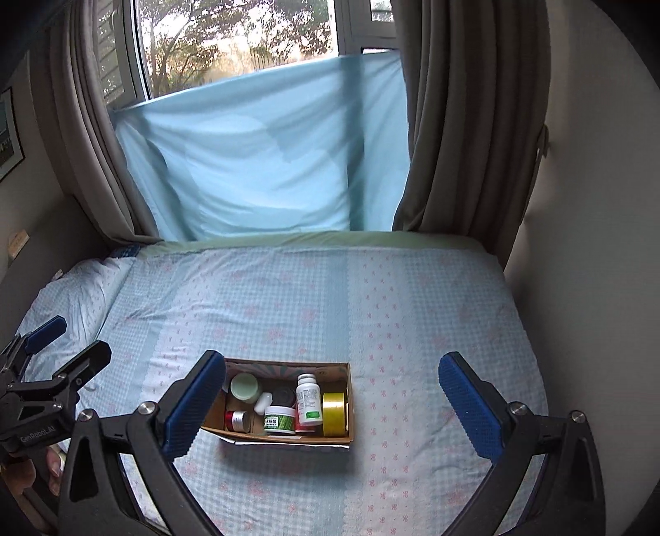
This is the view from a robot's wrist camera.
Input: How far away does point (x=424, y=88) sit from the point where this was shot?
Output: ~20.2 inches
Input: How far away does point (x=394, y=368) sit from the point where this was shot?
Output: ~22.5 inches
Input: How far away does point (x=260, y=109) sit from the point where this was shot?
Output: ~29.9 inches
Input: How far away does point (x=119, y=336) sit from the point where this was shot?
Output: ~26.5 inches
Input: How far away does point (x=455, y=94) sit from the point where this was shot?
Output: ~19.2 inches
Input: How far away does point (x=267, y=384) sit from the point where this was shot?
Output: ~22.2 inches
